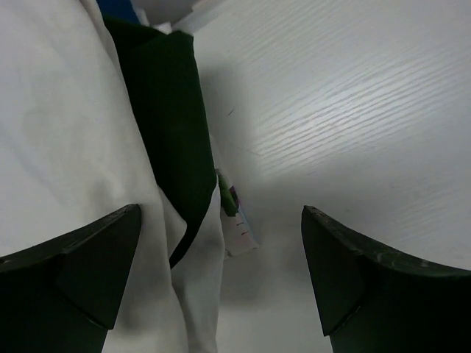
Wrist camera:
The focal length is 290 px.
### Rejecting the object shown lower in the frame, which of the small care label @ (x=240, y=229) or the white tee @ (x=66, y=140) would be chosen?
the white tee

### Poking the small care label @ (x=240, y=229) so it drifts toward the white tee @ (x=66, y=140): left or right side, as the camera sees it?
right

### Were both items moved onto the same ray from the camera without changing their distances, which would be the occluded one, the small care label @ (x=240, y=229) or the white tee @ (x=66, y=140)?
the small care label

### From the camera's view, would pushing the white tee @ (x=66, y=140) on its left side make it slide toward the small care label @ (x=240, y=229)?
yes

